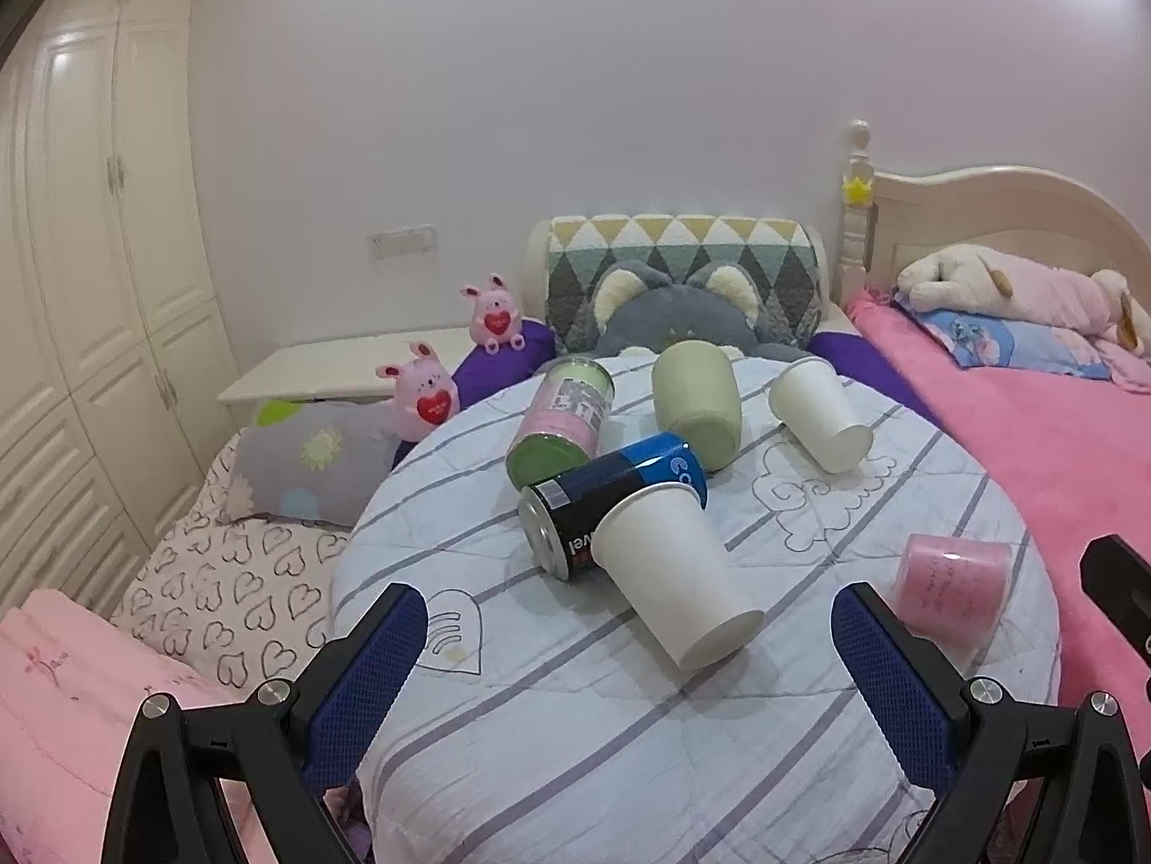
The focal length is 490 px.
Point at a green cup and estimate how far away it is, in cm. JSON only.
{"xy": [699, 404], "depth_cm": 37.8}
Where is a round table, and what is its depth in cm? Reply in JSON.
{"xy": [606, 783], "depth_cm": 19.1}
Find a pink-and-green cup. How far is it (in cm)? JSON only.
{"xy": [562, 420], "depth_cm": 35.1}
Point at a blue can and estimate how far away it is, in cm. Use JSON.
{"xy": [610, 497], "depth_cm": 29.1}
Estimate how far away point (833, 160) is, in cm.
105.7
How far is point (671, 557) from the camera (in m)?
0.246
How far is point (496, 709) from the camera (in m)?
0.225
